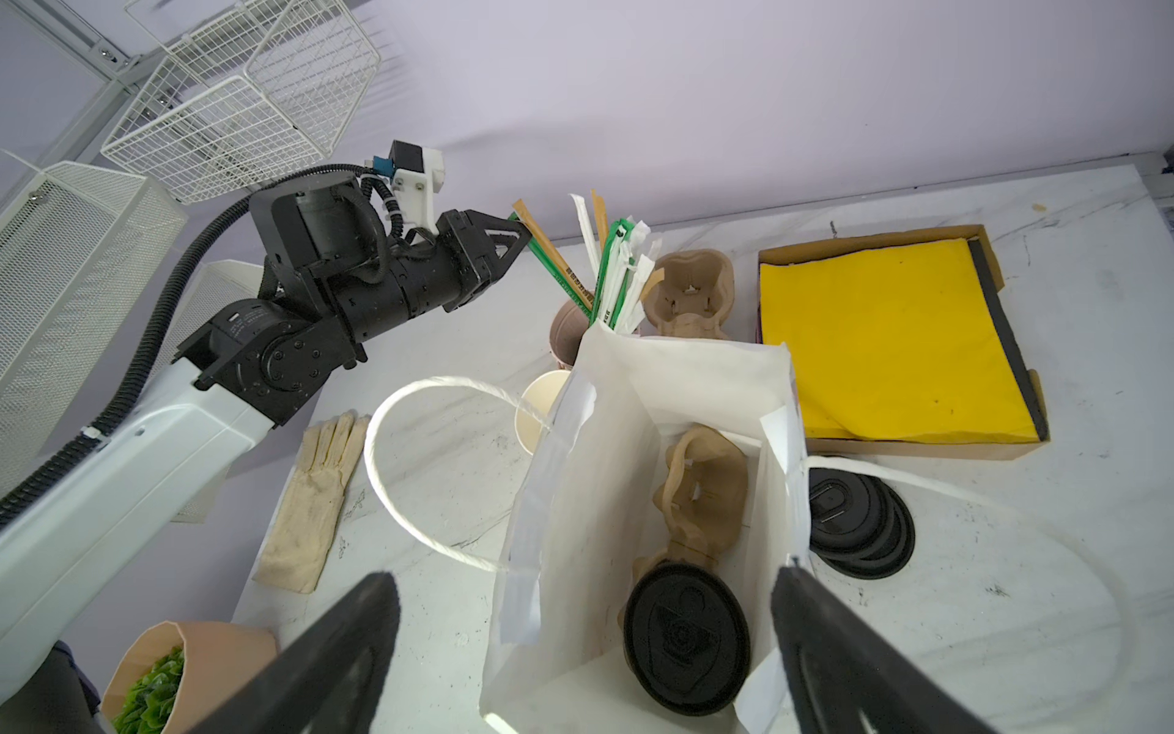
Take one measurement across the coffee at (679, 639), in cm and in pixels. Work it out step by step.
Actual size ≈ 8.8 cm
Opposite edges: (624, 646), (747, 631)
Size in pixels = √((747 − 624)² + (646 − 631)²) = 124 px
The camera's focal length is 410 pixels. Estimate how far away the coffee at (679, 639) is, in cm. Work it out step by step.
Distance = focal length × actual size / size in pixels = 410 × 8.8 / 124 = 29.1 cm
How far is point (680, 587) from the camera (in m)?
0.304
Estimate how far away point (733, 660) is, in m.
0.276
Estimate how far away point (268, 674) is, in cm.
6.6
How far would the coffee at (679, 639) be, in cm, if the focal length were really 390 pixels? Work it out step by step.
Distance = focal length × actual size / size in pixels = 390 × 8.8 / 124 = 27.7 cm
